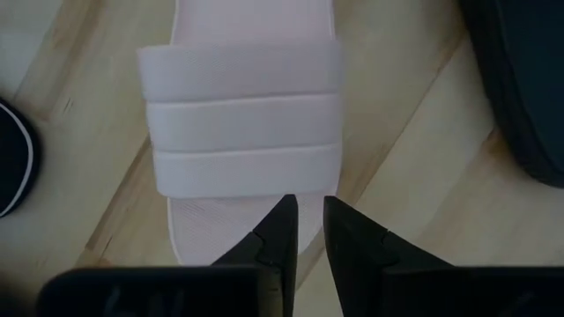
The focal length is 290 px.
Q1. Depth estimate for the point at (300,264), please. Tell me briefly.
A1. 18.6 cm or so.

Q2. Along the viewing direction, how far away is the point at (405,251)? Tell me briefly.
A2. Approximately 6.4 cm.

Q3. Distance of the point at (40,59) relative to the point at (405,251)? Tell me briefly.
A3. 23.7 cm

Q4. Please report the distance between the lens and the point at (66,121). Tell me briefly.
A4. Depth: 18.5 cm.

Q5. What's the camera's distance to the point at (40,59)? Tell me briefly.
A5. 18.3 cm from the camera.

